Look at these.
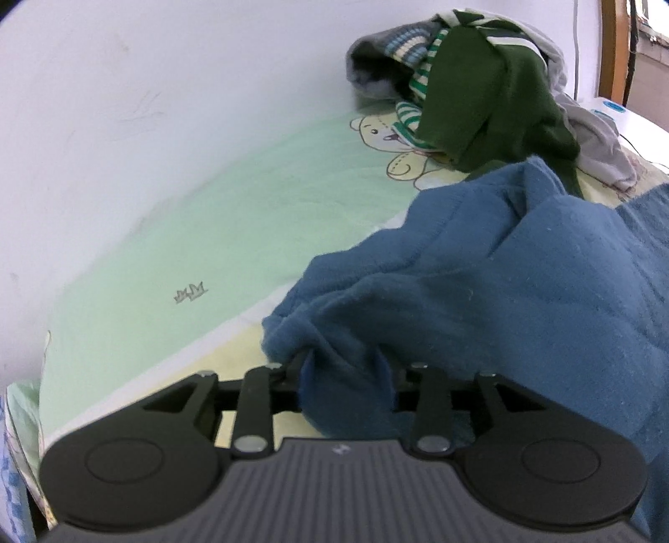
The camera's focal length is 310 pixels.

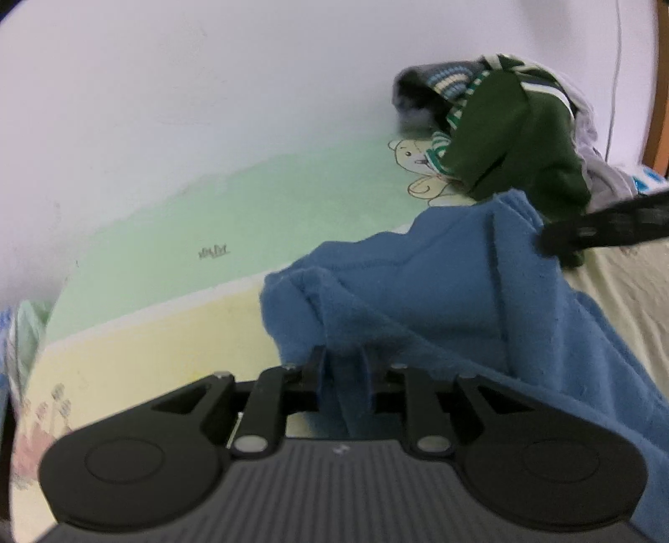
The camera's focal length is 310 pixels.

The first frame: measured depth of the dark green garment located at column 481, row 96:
22.1 cm.
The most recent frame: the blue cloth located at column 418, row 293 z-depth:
18.8 cm.
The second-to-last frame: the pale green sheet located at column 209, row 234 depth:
28.6 cm.
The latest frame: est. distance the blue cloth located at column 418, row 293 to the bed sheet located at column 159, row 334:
19.6 cm.
